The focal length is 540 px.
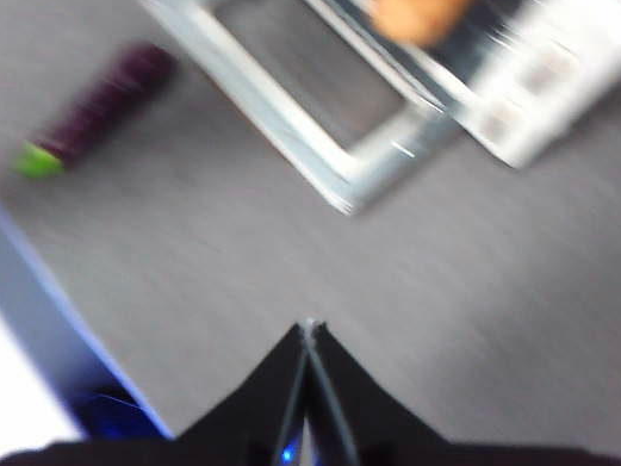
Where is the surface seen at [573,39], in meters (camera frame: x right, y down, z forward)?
(0.177, -0.130, 0.362)

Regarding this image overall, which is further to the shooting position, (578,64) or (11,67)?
(11,67)

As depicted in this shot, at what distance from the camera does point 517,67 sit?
0.409m

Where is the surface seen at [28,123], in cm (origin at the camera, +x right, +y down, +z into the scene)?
(-26.5, -10.3, 50.8)

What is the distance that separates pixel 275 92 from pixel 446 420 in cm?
32.3

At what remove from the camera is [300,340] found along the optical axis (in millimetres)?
118

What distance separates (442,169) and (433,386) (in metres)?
0.208

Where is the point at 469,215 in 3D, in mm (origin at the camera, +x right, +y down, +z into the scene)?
(153, -17, 517)

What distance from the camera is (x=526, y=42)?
390 millimetres

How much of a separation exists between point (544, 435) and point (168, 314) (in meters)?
0.335

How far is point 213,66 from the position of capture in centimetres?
49.5

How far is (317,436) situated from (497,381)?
1.320 ft

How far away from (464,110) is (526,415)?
0.277 m

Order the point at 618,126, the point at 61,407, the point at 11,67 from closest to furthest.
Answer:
the point at 61,407 < the point at 11,67 < the point at 618,126

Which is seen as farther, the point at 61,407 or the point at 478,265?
the point at 478,265

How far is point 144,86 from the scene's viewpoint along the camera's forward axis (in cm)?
49.7

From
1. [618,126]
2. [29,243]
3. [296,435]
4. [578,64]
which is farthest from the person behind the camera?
[618,126]

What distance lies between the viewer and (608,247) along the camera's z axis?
517 millimetres

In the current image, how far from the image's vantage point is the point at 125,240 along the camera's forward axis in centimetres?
48.0

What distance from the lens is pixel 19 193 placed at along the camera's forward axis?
485 mm

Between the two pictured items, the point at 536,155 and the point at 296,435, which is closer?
the point at 296,435

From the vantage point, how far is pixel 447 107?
0.511m

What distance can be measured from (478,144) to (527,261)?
0.416 ft
